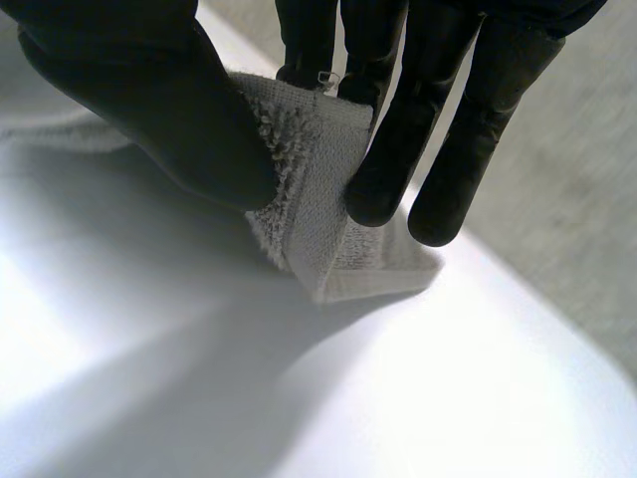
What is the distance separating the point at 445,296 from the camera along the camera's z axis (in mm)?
497

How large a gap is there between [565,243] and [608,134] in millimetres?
162

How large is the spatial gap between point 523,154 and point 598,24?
18.6 cm

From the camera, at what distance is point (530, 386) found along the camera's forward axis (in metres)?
0.42

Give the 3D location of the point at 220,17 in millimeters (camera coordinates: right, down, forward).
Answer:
(-195, -451, 804)

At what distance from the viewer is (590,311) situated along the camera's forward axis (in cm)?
59.2

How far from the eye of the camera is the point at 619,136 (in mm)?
530

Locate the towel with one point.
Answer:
[318, 199]

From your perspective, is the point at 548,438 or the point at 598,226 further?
the point at 598,226

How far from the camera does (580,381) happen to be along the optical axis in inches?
19.54

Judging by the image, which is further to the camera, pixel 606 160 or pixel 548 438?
pixel 606 160

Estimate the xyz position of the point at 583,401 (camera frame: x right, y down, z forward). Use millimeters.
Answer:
(320, 198, 462)

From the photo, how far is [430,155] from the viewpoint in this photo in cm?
66.6

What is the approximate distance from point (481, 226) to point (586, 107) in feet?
0.72

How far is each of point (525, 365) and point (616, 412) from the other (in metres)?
0.16

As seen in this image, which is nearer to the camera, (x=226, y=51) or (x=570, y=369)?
(x=570, y=369)

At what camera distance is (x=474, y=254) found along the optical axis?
2.039 feet

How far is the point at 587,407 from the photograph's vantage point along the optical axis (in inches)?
17.96
